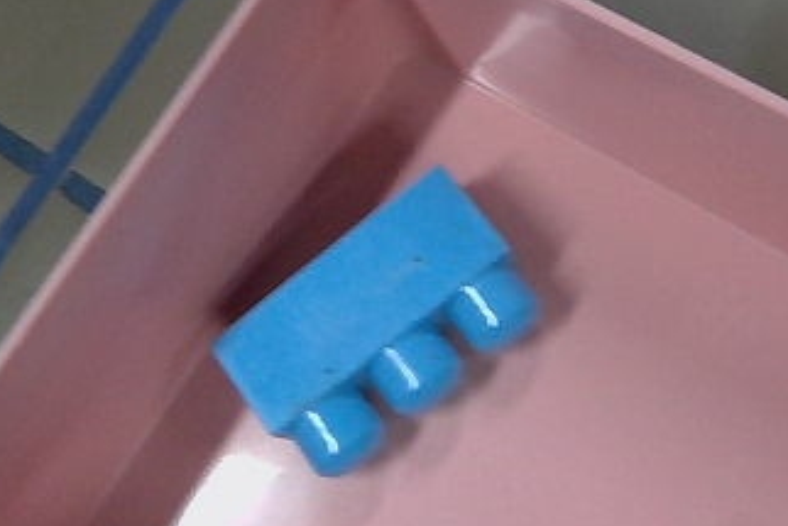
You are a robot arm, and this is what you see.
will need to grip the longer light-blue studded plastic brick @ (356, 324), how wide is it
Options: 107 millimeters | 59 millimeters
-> 59 millimeters
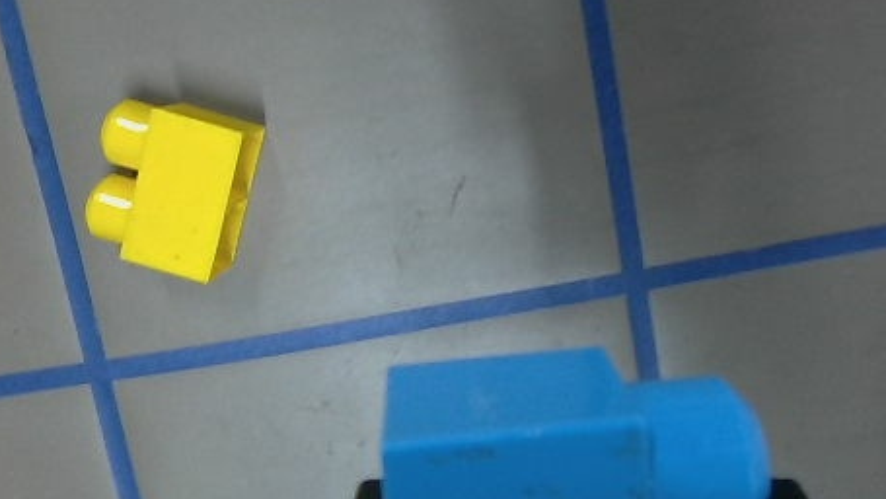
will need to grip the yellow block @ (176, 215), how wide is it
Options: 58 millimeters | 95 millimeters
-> 58 millimeters
